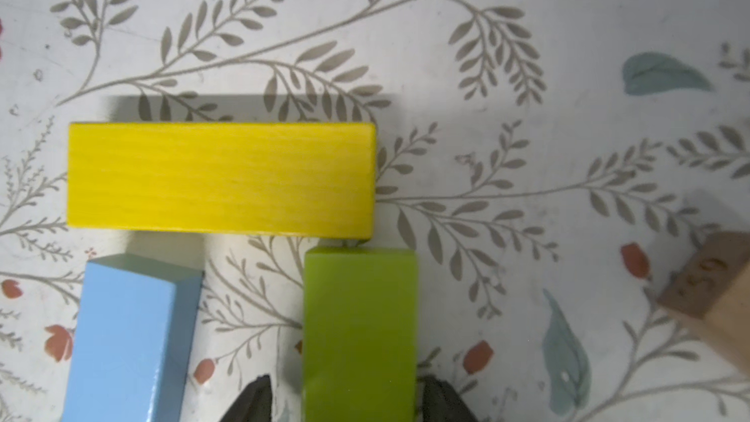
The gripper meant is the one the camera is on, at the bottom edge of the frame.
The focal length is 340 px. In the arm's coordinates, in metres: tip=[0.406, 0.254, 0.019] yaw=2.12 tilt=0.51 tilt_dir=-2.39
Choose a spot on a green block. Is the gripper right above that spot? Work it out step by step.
Green block: at (361, 283)
Where the gripper would land: (353, 399)
Gap right in the image ≈ 0.003 m
Gap up in the image ≈ 0.031 m
Image right, in the arm's axes = (cos(yaw), sin(yaw)) = (cos(2.12), sin(2.12)) = (-0.522, 0.853)
Image up, in the arm's axes = (-sin(yaw), cos(yaw)) = (-0.853, -0.522)
Move = gap right × image right + gap up × image up = 0.003 × (-0.522, 0.853) + 0.031 × (-0.853, -0.522) = (-0.028, -0.014) m
New position = tip + move = (0.406, 0.254) + (-0.028, -0.014) = (0.378, 0.240) m
Length of the move = √((-0.028)² + (-0.014)²) = 0.031 m
Lined up (within 0.02 m)? 0.031 ≥ 0.02, so no
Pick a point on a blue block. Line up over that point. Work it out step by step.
Blue block: at (140, 295)
Where the gripper would land: (353, 399)
Gap right in the image ≈ -0.060 m
Gap up in the image ≈ 0.026 m
Image right, in the arm's axes = (cos(yaw), sin(yaw)) = (cos(2.12), sin(2.12)) = (-0.522, 0.853)
Image up, in the arm's axes = (-sin(yaw), cos(yaw)) = (-0.853, -0.522)
Move = gap right × image right + gap up × image up = -0.060 × (-0.522, 0.853) + 0.026 × (-0.853, -0.522) = (0.009, -0.065) m
New position = tip + move = (0.406, 0.254) + (0.009, -0.065) = (0.415, 0.189) m
Length of the move = √(0.009² + (-0.065)²) = 0.066 m
Lined up before moving (within 0.02 m)? 0.066 ≥ 0.02, so no
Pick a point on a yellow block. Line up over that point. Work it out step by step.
Yellow block: at (243, 178)
Where the gripper would land: (353, 399)
Gap right in the image ≈ -0.030 m
Gap up in the image ≈ 0.057 m
Image right, in the arm's axes = (cos(yaw), sin(yaw)) = (cos(2.12), sin(2.12)) = (-0.522, 0.853)
Image up, in the arm's axes = (-sin(yaw), cos(yaw)) = (-0.853, -0.522)
Move = gap right × image right + gap up × image up = -0.030 × (-0.522, 0.853) + 0.057 × (-0.853, -0.522) = (-0.033, -0.055) m
New position = tip + move = (0.406, 0.254) + (-0.033, -0.055) = (0.373, 0.199) m
Length of the move = √((-0.033)² + (-0.055)²) = 0.064 m
Lined up before moving (within 0.02 m)? 0.064 ≥ 0.02, so no
